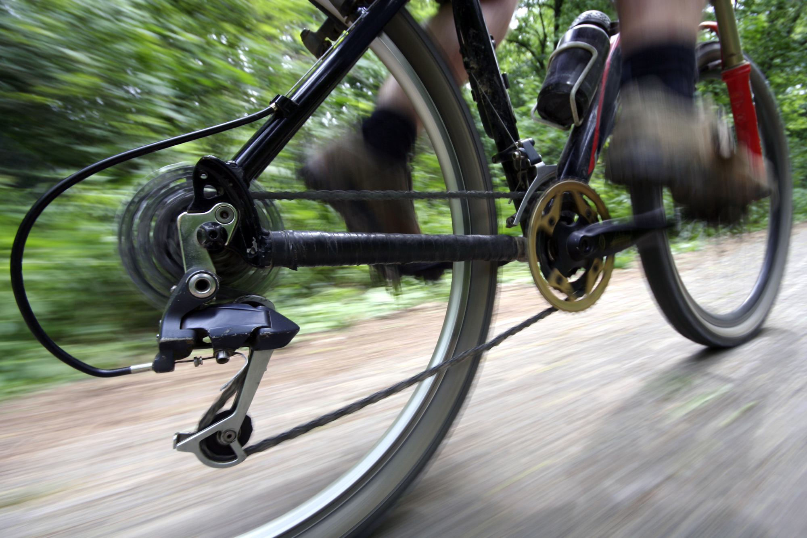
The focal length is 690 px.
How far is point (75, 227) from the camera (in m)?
1.48
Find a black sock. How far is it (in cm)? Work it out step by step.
Position in the image: (663, 66)
Edges: (622, 62), (696, 70)
Size in pixels = sqrt((696 - 622)**2 + (70 - 62)**2) = 74 px
True size ~ 10.4 cm
Distance = focal length * true size / size in pixels = 690 * 10.4 / 74 = 97.0 cm
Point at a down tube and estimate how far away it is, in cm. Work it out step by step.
Position in the image: (593, 123)
Edges: (572, 176), (617, 34)
Size in pixels = sqrt((617 - 572)**2 + (176 - 34)**2) = 149 px
True size ~ 23.6 cm
Distance = focal length * true size / size in pixels = 690 * 23.6 / 149 = 109.3 cm
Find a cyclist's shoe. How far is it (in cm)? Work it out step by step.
Position in the image: (684, 155)
Edges: (619, 115), (758, 199)
Size in pixels = sqrt((758 - 619)**2 + (199 - 115)**2) = 162 px
True size ~ 23.1 cm
Distance = focal length * true size / size in pixels = 690 * 23.1 / 162 = 98.4 cm
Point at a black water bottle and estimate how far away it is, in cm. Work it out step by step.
Position in the image: (575, 70)
Edges: (553, 123), (598, 11)
Size in pixels = sqrt((598 - 553)**2 + (123 - 11)**2) = 121 px
True size ~ 18.9 cm
Distance = focal length * true size / size in pixels = 690 * 18.9 / 121 = 107.8 cm
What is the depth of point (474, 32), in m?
0.95
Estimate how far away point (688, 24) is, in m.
0.96
